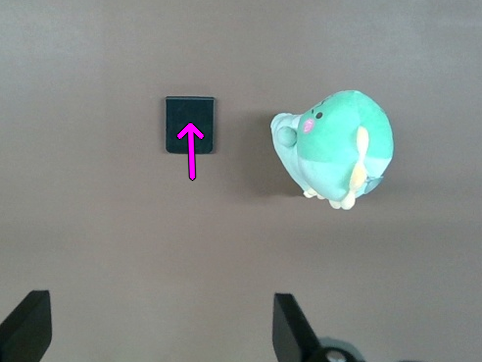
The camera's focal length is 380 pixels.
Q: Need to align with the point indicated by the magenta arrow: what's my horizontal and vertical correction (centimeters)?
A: right by 1.5, up by 7.1
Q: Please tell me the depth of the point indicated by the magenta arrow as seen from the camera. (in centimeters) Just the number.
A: 57.2
